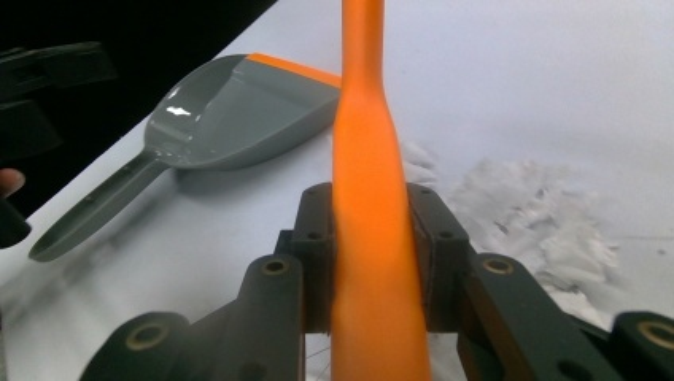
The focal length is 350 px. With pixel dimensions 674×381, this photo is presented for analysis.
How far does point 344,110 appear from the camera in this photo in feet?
0.327

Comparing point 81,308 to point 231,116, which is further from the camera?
point 231,116

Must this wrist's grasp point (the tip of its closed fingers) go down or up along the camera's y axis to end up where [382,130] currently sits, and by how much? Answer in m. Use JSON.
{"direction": "up", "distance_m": 0.023}

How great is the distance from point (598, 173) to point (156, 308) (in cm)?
25.7

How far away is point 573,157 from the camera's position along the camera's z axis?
17.3cm

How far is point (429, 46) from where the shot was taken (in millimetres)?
270

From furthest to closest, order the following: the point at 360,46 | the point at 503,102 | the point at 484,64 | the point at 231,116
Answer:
the point at 231,116 → the point at 484,64 → the point at 503,102 → the point at 360,46

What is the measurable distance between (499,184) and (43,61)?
280 mm

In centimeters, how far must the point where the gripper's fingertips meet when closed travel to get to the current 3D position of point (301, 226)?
3.6

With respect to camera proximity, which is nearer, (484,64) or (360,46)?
(360,46)

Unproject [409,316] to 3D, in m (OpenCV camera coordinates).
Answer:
(0.015, 0.027, 0.073)

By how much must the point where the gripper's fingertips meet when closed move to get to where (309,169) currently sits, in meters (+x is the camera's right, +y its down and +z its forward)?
(-0.028, -0.021, 0.127)

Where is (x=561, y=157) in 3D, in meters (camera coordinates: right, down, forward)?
(0.115, -0.016, 0.175)

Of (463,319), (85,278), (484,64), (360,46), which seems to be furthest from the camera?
(85,278)

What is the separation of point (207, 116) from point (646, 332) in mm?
342

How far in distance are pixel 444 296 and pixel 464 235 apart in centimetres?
1.4

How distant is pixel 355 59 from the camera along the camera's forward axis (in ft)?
0.323

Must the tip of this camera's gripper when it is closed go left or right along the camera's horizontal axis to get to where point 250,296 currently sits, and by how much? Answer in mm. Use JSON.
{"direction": "left", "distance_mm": 24}

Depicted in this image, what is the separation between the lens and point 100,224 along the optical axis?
25.1cm

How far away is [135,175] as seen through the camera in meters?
0.256

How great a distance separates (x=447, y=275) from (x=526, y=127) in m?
0.155

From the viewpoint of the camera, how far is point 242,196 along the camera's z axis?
24.9 cm

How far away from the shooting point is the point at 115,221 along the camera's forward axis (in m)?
0.290

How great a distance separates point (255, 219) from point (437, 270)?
17.4cm

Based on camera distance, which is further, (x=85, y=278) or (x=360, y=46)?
(x=85, y=278)

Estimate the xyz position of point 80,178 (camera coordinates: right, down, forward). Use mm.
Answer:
(-276, -12, 369)

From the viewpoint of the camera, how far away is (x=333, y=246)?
0.081 meters
